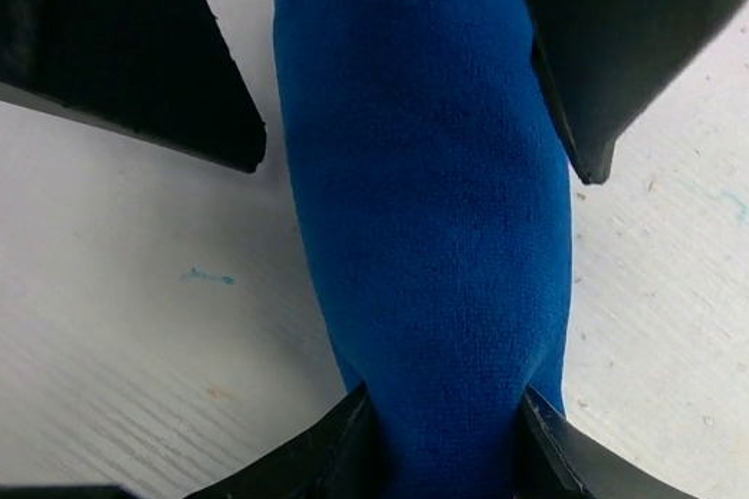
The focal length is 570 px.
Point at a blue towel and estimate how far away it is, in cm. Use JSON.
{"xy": [429, 164], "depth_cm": 13.0}
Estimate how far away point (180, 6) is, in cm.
12.5
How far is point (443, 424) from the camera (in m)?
0.117
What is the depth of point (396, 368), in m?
0.121
